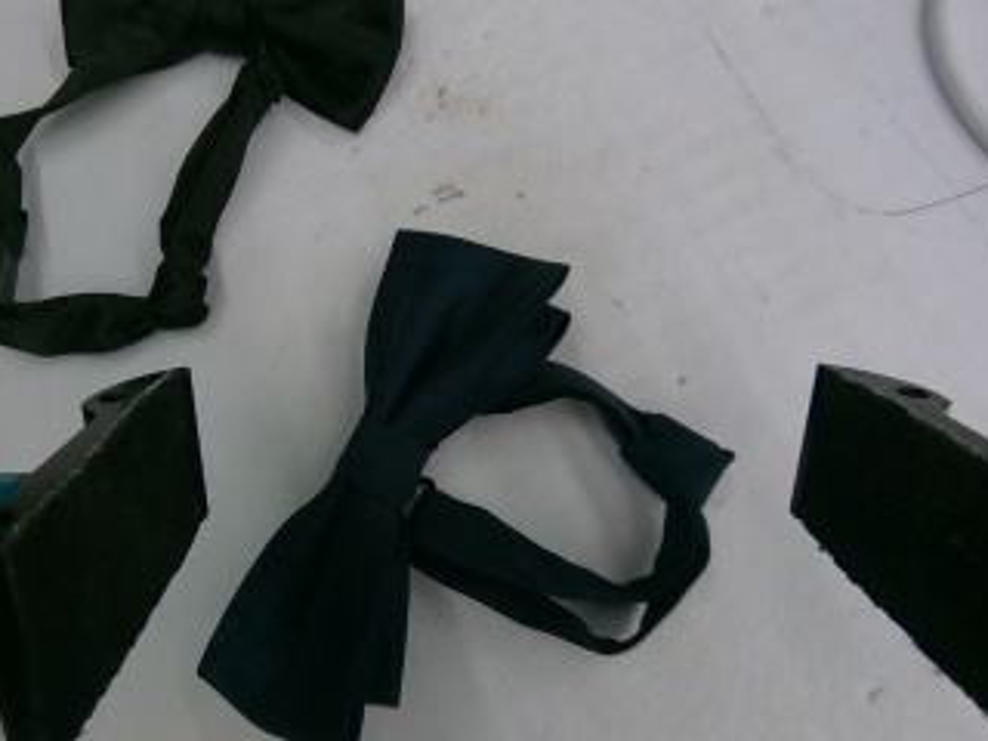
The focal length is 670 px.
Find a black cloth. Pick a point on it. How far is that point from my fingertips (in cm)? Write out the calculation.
Where the fingertips would meet: pixel (479, 408), depth ≈ 11.2 cm
Black cloth: pixel (301, 662), depth ≈ 14.1 cm
Ahead = object depth − fingertip depth = 14.1 − 11.2 = 2.9 cm
Right of the fingertips ≈ -3.5 cm
Down from the fingertips ≈ 5.5 cm
Distance = √(ahead² + right² + down²) = √(2.9² + (-3.5)² + 5.5²) = 7.1 cm
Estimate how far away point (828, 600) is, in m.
0.16
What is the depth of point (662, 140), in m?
0.20
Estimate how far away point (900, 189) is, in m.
0.20
